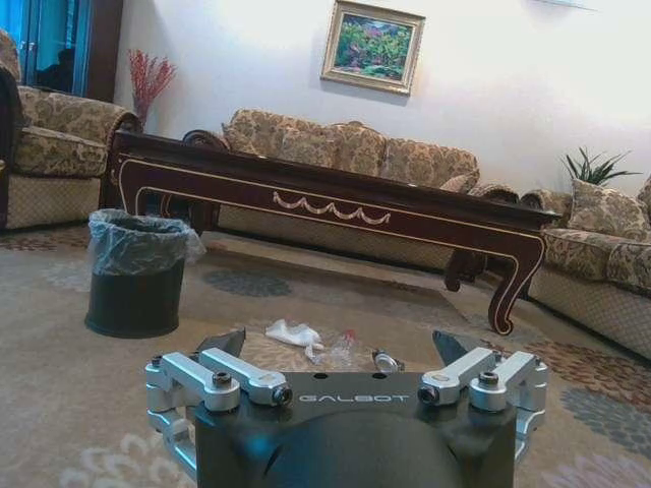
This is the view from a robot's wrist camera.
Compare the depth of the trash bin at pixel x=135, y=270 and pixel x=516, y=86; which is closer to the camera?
the trash bin at pixel x=135, y=270
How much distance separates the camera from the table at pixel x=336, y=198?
153 cm
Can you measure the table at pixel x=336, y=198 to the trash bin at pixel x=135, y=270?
81 cm
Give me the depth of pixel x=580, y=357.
148 cm
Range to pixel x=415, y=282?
234 cm
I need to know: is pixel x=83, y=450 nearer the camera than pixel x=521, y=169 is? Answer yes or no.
yes
